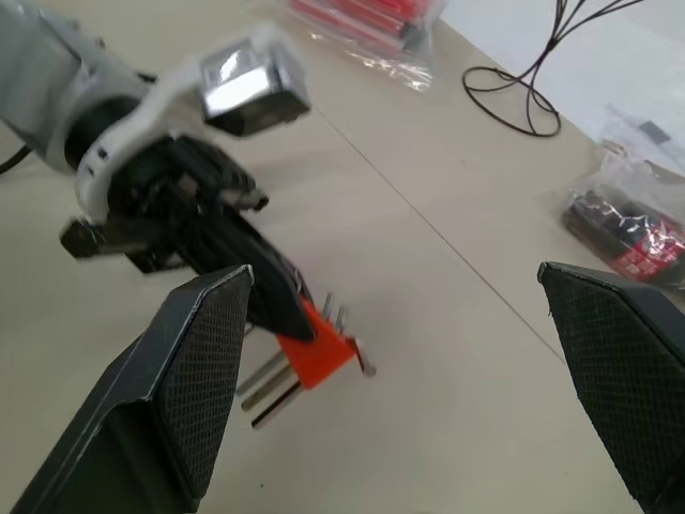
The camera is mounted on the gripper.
Q1. depth of point <170, 335>
A1. 2.6 inches

Q2. depth of the holder at <319, 347>
A2. 6.8 inches

Q3. depth of point <360, 155>
A3. 17.2 inches

Q4. depth of point <474, 131>
A4. 21.7 inches

Q5. depth of point <663, 121>
A5. 21.2 inches

Q6. depth of point <66, 137>
A6. 7.1 inches

Q7. If you stretched a string from point <66, 137> straight to the holder at <319, 347>, how long would it be?
A7. 5.6 inches

Q8. Compare the depth of point <100, 221> and point <202, 321>; which is closer to the camera?
A8. point <202, 321>

